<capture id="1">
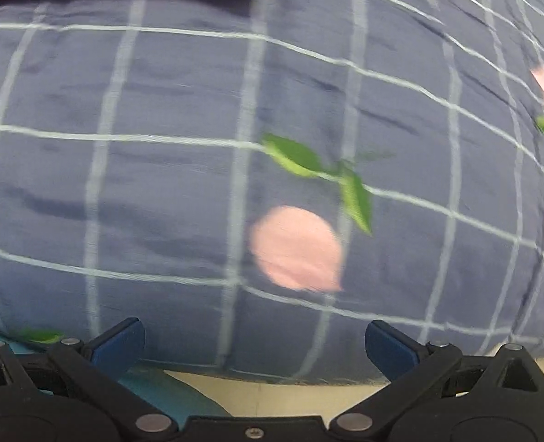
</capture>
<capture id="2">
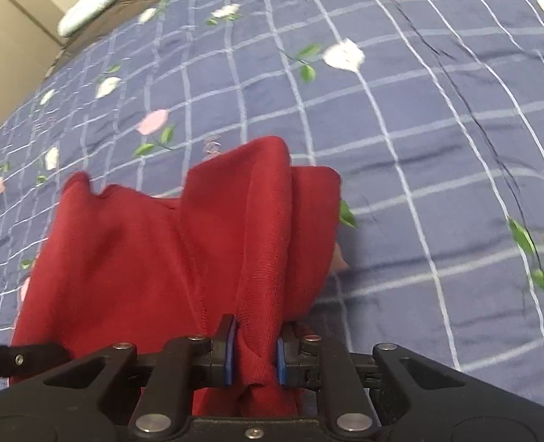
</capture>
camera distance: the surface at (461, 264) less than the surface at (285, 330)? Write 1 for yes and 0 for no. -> 0
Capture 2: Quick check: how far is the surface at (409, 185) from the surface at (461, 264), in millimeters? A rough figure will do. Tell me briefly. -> They're about 76 mm apart.
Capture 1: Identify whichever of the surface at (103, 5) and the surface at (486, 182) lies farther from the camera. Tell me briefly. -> The surface at (486, 182) is more distant.
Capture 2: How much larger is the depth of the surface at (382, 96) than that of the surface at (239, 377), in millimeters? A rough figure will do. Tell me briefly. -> About 195 mm further away.
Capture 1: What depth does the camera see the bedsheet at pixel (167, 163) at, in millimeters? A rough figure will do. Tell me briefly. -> The depth is 165 mm.
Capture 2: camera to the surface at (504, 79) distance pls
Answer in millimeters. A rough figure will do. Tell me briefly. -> Close to 261 mm.
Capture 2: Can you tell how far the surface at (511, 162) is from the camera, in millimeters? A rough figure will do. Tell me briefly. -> The camera is 230 mm from the surface at (511, 162).
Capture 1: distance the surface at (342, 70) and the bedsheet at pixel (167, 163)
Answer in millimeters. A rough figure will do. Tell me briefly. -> Best guess: 113 mm.
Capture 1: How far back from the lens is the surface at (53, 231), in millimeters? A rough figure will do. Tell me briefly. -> The surface at (53, 231) sits about 155 mm away.
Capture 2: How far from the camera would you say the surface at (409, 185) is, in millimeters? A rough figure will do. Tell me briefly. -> It's 261 mm away.
